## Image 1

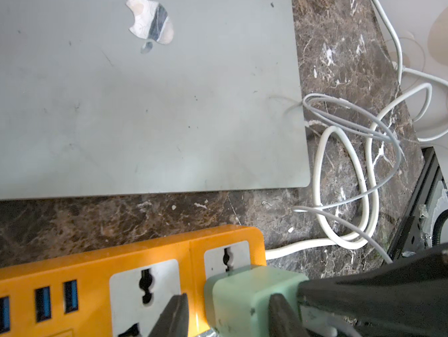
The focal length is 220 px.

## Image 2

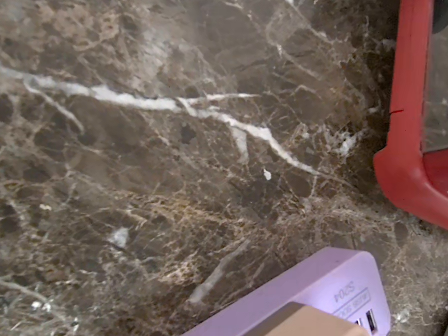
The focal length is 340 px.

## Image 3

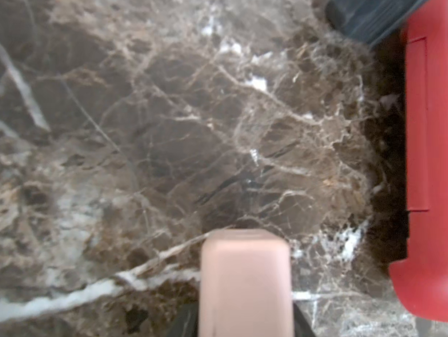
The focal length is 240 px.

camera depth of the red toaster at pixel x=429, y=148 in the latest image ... 11.2 centimeters
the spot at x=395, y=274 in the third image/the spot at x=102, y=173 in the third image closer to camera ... the spot at x=102, y=173 in the third image
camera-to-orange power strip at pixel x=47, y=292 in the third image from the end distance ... 9.0 centimeters
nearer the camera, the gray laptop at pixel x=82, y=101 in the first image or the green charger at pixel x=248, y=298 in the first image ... the green charger
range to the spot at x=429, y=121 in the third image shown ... 11.4 centimeters
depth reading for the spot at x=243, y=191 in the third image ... 11.3 centimeters
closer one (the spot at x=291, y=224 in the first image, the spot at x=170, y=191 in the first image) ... the spot at x=170, y=191 in the first image
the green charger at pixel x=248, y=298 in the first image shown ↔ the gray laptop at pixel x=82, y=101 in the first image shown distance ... 12.5 centimeters
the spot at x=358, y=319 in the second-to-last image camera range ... 16.7 centimeters
